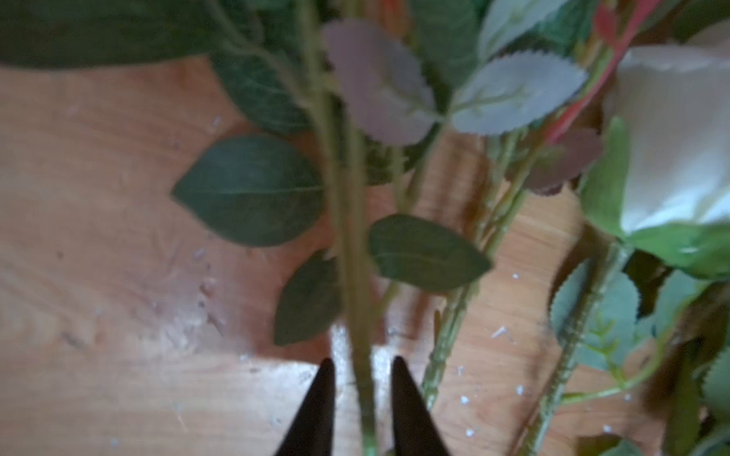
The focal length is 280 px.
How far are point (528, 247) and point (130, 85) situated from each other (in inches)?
5.43

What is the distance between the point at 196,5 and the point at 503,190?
10.3 centimetres

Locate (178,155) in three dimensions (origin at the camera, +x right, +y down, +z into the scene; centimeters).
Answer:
(-5.3, -1.9, 7.7)

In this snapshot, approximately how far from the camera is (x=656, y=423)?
6.11 inches

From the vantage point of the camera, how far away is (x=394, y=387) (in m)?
0.085

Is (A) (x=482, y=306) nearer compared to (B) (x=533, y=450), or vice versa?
(A) (x=482, y=306)

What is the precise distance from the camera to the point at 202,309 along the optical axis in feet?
0.294

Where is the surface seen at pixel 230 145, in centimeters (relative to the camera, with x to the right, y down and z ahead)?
(-3.8, -2.2, 7.7)

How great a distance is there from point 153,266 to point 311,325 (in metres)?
0.052

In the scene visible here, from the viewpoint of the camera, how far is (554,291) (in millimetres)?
117

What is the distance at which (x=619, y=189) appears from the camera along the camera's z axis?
8.5 centimetres

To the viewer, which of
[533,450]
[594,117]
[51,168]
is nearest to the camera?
[51,168]

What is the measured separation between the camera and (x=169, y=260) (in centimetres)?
8.4

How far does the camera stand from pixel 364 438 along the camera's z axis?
0.367 feet

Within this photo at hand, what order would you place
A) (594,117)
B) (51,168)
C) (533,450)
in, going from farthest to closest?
(533,450)
(594,117)
(51,168)

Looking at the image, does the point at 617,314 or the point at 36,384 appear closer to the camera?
the point at 36,384

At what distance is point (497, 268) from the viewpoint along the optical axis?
108 millimetres

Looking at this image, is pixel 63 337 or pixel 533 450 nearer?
pixel 63 337

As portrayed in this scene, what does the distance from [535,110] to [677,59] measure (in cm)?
4.5

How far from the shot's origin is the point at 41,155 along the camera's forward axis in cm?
7.1

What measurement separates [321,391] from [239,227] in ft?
0.163

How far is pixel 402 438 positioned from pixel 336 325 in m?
0.039

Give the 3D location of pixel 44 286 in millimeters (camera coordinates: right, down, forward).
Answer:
(-92, 16, 79)
